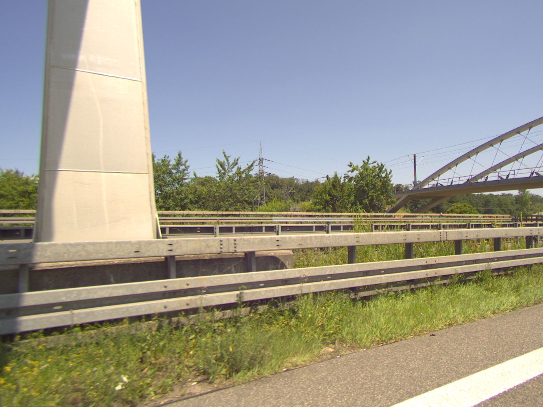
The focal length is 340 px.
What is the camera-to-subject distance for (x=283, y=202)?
95.2 ft

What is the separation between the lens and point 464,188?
58713mm

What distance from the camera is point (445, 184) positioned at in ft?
177

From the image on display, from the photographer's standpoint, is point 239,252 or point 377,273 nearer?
point 239,252

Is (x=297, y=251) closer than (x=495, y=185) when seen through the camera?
Yes

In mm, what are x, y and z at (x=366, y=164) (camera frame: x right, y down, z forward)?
(9570, -3699, 33549)

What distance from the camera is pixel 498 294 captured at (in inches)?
208

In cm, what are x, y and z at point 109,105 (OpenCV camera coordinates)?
(-195, -114, 420)

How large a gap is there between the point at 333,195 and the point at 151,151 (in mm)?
15978

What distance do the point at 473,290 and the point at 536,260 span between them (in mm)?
3003

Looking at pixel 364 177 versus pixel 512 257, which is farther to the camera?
pixel 364 177

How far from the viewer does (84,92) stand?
407cm

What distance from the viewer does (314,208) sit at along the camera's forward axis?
99.3ft

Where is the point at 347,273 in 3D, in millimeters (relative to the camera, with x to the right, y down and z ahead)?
(1065, 937, 4668)

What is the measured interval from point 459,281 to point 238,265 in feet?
13.7

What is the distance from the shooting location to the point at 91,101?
4093 millimetres

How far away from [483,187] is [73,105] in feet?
213

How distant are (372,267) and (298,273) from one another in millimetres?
1455

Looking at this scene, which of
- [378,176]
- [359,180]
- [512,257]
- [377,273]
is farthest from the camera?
[378,176]

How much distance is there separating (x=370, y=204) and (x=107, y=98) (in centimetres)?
3377

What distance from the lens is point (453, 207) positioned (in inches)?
1613

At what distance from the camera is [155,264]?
3855mm

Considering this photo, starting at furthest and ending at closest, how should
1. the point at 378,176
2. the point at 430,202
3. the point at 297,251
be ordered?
the point at 430,202 → the point at 378,176 → the point at 297,251
